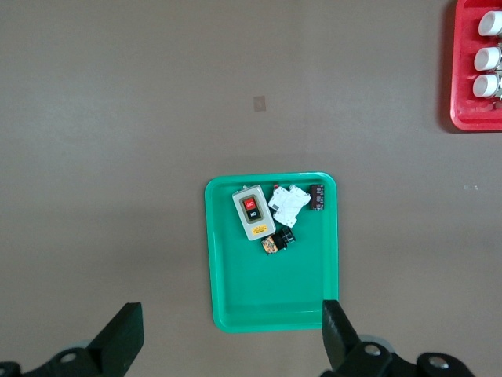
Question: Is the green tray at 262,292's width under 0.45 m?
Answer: yes

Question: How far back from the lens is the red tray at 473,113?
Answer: 0.610 m

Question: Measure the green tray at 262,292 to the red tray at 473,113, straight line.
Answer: 0.570 m

